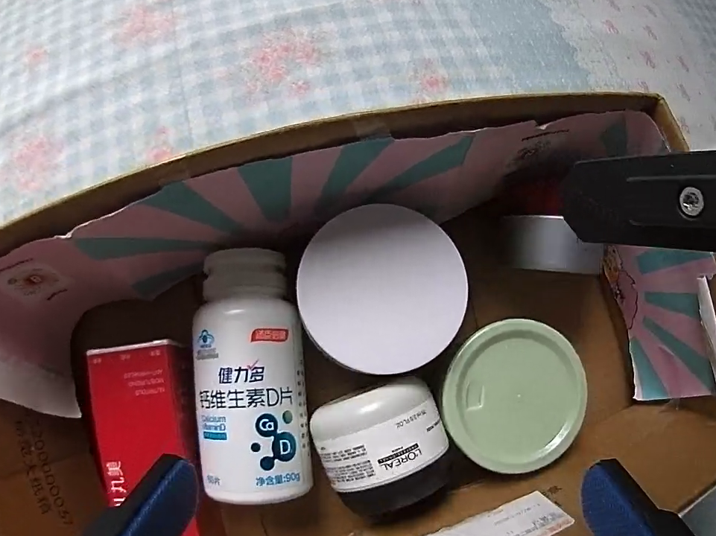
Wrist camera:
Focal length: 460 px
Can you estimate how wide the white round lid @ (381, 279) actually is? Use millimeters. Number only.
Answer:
67
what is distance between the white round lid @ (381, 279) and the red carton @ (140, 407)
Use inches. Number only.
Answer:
4.4
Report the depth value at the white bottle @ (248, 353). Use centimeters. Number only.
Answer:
17.1
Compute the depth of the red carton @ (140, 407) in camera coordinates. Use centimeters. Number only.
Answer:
16.6
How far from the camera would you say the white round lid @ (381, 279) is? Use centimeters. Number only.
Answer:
17.6
